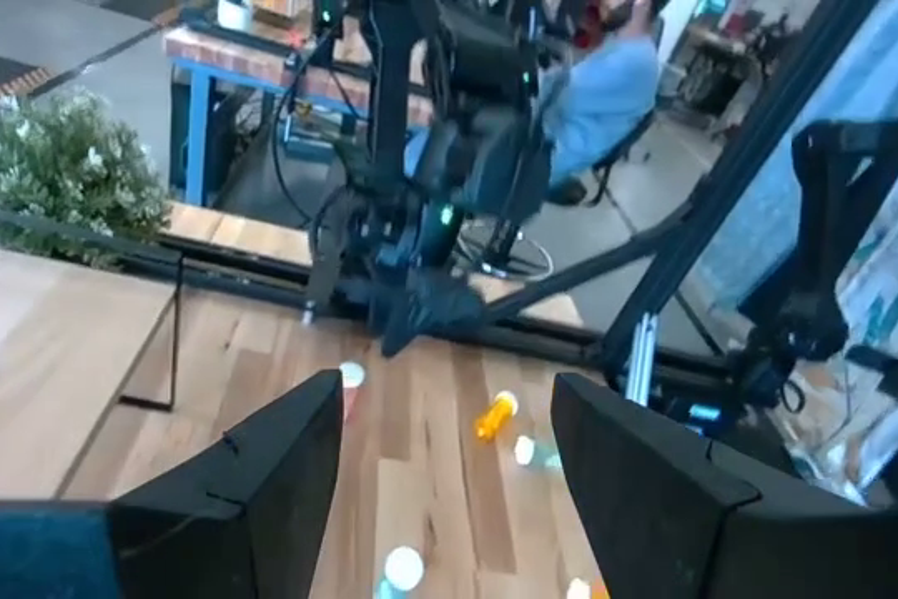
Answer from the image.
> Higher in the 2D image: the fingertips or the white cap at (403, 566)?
The fingertips are higher in the 2D image.
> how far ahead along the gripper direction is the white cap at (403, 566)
Roughly 206 mm.
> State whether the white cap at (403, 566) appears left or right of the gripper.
Left, judging by the image.
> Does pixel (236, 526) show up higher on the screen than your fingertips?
No.
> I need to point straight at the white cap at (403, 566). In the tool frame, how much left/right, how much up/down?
Move the gripper 15 mm to the left and 259 mm down.
